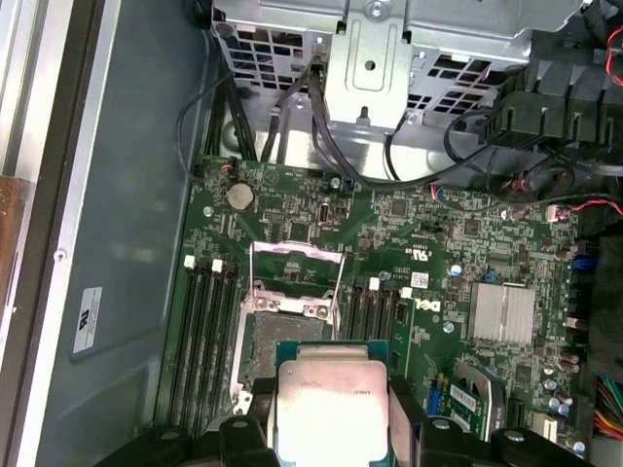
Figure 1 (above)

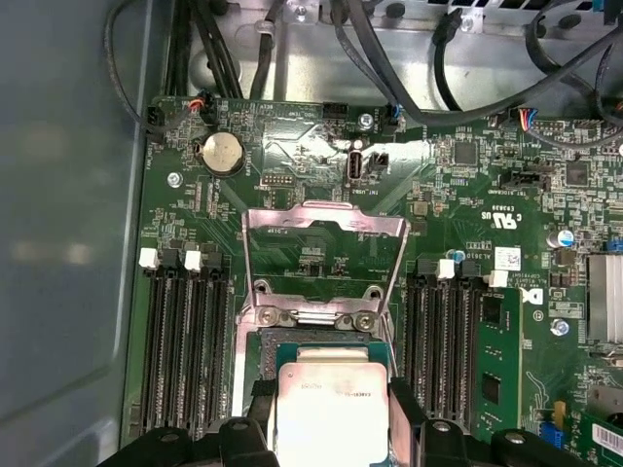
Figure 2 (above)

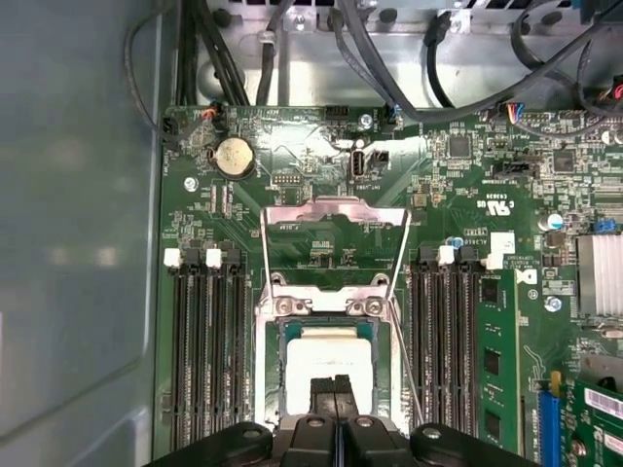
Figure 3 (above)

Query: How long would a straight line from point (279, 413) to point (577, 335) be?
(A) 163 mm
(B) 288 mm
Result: A
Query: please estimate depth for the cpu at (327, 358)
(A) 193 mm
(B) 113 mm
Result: A
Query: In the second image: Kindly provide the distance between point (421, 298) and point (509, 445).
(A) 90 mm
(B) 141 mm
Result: A
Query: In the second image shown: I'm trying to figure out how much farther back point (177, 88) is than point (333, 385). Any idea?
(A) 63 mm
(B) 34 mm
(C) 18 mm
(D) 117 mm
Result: A
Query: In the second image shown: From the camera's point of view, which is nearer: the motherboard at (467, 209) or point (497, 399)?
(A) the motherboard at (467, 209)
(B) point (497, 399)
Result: B
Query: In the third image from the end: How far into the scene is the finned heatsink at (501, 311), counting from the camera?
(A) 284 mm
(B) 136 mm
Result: A
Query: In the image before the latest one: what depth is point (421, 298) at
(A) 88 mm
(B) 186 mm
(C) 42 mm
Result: B
